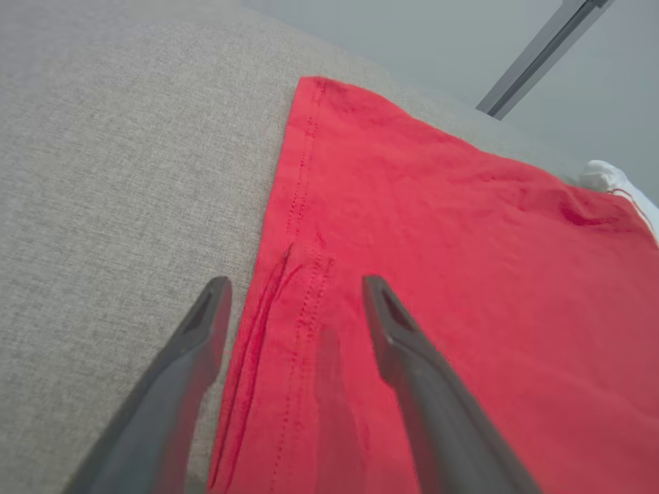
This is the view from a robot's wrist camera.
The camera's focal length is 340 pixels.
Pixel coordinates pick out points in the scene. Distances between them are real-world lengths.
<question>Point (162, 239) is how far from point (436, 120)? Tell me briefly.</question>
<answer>Straight line: 24.6 cm.</answer>
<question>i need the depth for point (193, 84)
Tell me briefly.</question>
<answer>Its depth is about 19.8 cm.</answer>
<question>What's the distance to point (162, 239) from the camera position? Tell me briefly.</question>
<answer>Estimated at 13.5 cm.</answer>
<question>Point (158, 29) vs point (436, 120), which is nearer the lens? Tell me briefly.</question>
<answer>Point (158, 29) is closer.</answer>
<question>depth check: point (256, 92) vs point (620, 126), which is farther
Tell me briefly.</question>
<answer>Looks like point (620, 126).</answer>
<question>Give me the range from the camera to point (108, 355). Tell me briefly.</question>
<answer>Roughly 10.7 cm from the viewpoint.</answer>
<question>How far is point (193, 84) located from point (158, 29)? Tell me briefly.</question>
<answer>About 6.8 cm, straight-line.</answer>
